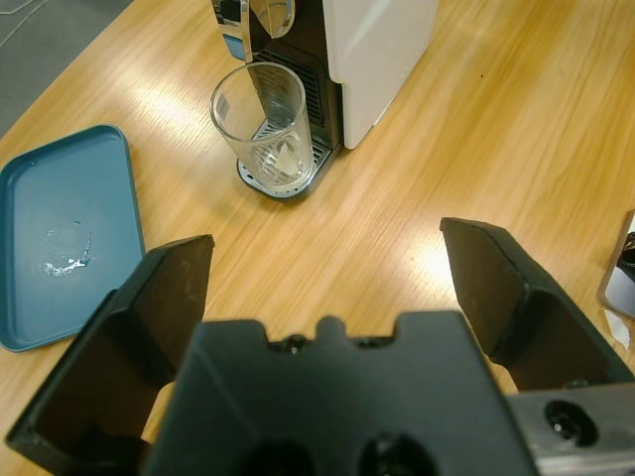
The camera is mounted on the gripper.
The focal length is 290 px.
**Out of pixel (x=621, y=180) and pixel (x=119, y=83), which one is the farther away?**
pixel (x=119, y=83)

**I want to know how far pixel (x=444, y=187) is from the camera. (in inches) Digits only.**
12.1

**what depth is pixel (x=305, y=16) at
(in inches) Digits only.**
7.1

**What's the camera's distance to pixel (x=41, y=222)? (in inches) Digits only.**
13.2

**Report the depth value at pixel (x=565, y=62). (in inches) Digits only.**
13.2

